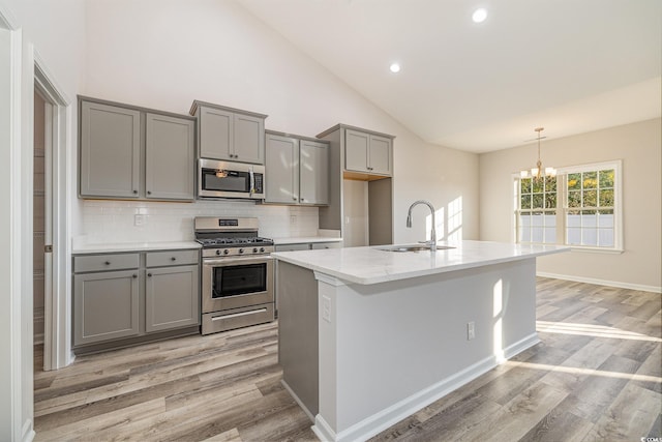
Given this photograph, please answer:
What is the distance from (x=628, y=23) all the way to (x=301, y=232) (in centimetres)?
427

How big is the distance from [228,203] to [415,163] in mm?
3741

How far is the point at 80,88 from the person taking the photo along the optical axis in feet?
9.48

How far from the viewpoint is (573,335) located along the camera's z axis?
2949mm

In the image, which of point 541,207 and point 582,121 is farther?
point 541,207

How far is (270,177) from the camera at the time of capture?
3.74 metres

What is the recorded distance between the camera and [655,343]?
277 cm

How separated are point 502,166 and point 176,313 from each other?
22.6 feet

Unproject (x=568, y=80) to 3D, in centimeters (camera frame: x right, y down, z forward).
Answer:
(298, -177, 372)

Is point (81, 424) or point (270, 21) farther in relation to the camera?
point (270, 21)

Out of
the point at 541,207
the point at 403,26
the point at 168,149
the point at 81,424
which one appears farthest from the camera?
the point at 541,207

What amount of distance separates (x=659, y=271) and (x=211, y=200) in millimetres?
6695

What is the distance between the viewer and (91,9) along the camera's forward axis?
3.12 meters

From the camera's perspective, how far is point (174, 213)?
3.46m

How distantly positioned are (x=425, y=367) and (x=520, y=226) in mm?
5806

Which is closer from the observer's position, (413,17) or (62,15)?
(62,15)

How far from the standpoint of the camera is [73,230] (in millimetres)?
2588

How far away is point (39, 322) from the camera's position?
2914 mm

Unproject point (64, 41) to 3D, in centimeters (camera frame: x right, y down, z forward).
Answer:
(-215, -145, 240)

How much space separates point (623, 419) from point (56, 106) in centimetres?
447

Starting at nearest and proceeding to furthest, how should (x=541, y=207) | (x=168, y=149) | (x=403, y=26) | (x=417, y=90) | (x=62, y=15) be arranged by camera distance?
(x=62, y=15), (x=168, y=149), (x=403, y=26), (x=417, y=90), (x=541, y=207)

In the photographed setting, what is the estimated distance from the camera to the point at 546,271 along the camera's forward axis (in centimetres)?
591

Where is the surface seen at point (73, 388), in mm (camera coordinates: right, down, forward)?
(-1788, 1166, 2061)
